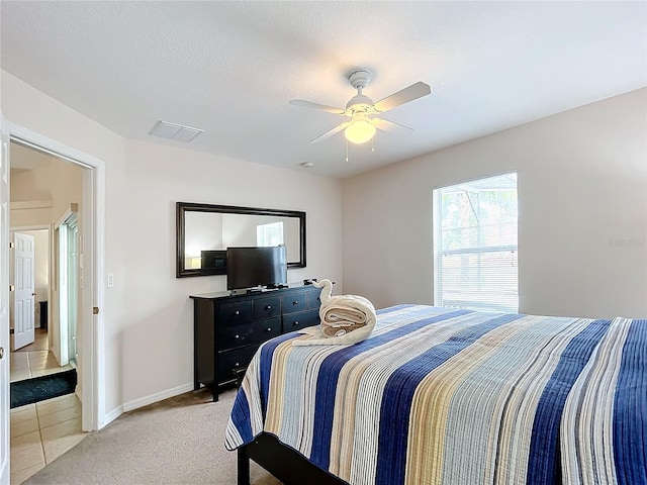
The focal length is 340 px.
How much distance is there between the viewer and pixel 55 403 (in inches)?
126

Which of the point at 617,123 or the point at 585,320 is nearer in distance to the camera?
the point at 585,320

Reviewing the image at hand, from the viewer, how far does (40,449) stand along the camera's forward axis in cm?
244

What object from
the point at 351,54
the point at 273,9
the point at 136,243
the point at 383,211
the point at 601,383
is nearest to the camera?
the point at 601,383

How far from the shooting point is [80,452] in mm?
2383

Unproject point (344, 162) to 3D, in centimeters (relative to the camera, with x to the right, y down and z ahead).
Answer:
(26, -99, 422)

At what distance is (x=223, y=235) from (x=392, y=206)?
211 centimetres

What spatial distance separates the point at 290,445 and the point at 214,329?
186 cm

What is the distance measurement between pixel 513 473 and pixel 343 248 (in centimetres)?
413

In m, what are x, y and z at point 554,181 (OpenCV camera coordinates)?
(2.01, -0.53, 2.98)

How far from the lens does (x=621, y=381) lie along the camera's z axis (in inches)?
45.8

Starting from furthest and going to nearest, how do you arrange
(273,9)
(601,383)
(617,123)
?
1. (617,123)
2. (273,9)
3. (601,383)

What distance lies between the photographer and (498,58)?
2.02 m

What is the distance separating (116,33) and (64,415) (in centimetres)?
308

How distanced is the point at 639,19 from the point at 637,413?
192 cm

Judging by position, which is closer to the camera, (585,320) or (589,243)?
(585,320)

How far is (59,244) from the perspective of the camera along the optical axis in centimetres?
435

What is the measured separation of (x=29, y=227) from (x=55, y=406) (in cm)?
310

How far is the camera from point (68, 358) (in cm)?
443

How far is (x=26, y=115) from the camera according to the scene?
214 cm

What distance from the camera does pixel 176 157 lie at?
11.5 ft

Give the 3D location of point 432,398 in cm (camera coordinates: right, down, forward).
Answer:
(38, 55, 120)

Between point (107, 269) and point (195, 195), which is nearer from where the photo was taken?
point (107, 269)
